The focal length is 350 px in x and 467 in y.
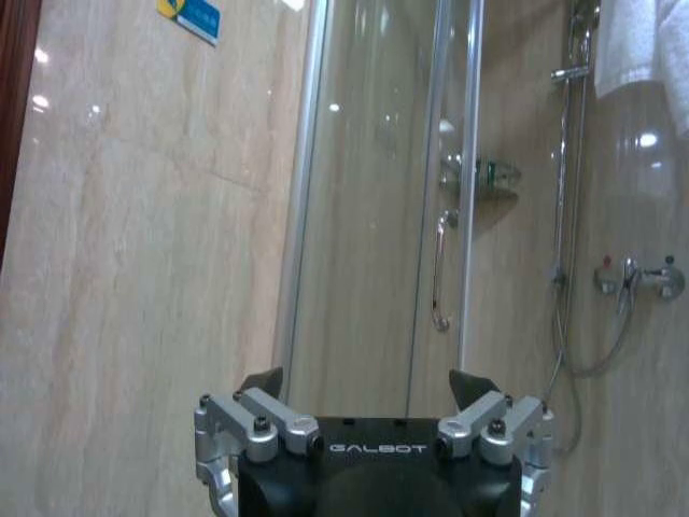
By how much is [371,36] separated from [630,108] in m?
0.890

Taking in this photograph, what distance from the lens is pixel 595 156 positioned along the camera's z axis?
45.38 inches

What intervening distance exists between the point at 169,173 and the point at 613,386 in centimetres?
127.1

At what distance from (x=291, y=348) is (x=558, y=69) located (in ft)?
3.946

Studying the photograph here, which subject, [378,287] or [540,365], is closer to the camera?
[378,287]

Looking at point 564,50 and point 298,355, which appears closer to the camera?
point 298,355

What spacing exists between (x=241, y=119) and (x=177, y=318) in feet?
1.174

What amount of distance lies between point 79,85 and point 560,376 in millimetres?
1382

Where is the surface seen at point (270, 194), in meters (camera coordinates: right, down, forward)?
(-0.190, -0.123, 0.853)

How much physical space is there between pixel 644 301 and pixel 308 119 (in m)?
1.036

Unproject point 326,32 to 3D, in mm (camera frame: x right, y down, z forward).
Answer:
(-58, -447, 914)

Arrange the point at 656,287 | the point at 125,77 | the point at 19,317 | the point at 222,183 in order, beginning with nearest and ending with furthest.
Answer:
the point at 19,317 → the point at 125,77 → the point at 222,183 → the point at 656,287

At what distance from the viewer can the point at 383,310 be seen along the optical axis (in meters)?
0.671

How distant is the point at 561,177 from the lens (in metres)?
1.222

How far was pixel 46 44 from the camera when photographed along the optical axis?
0.578 m

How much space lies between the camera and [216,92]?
0.763 metres

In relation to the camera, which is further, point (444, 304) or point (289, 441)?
point (444, 304)

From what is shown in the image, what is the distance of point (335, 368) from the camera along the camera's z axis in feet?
2.452

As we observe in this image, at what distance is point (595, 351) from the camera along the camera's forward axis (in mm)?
1089

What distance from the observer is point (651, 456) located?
973mm

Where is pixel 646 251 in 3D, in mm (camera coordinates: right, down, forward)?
(875, -22, 1029)

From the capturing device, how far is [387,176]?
713 millimetres

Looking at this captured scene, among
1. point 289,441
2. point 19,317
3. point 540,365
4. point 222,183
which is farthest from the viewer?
point 540,365
